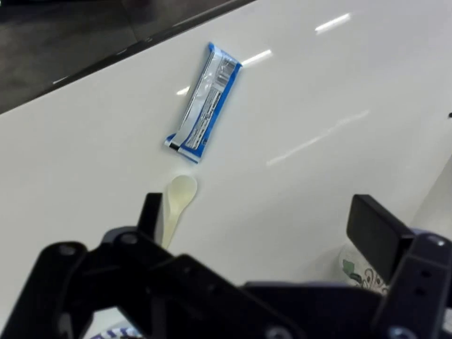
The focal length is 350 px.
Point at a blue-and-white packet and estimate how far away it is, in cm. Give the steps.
Pixel: (188, 140)
Edges: (181, 153), (226, 53)
Size in pixels = √((226 − 181)² + (153 − 53)²) = 110 px
Actual size ≈ 13.1 cm
Depth = focal length × actual size / size in pixels = 350 × 13.1 / 110 = 41.7 cm
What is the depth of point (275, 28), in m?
0.43
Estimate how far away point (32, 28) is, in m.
1.06
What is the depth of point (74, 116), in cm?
39.4
